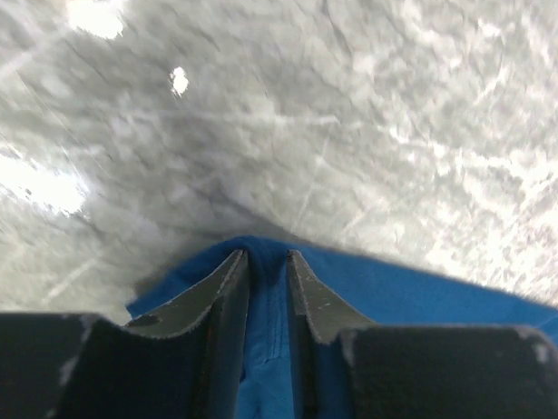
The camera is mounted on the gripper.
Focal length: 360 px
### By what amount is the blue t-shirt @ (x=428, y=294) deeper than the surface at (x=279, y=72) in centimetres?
8.7

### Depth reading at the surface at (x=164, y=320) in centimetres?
7.4

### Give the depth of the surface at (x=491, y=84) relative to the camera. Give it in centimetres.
20.1

